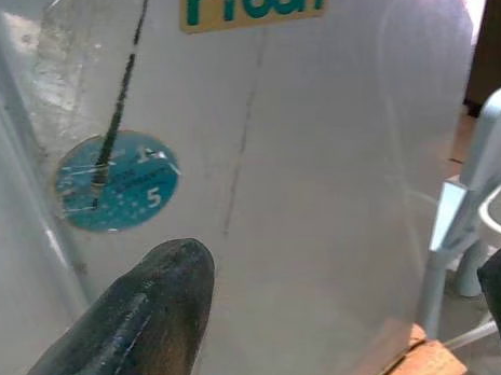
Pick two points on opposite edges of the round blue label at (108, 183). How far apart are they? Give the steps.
Physical size ≈ 7.1 cm
Endpoints: (58, 196), (177, 166)
Size in pixels = √((177 − 58)² + (196 − 166)²) = 123 px
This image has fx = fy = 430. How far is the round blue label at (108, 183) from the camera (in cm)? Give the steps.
Depth = focal length × physical size ÷ size in pixels = 430 × 7.1 ÷ 123 = 24.8 cm
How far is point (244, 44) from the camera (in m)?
0.27
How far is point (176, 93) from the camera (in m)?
0.26
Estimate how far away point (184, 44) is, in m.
0.25
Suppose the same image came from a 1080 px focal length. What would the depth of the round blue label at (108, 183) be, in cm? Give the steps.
Depth = focal length × physical size ÷ size in pixels = 1080 × 7.1 ÷ 123 = 62.3 cm
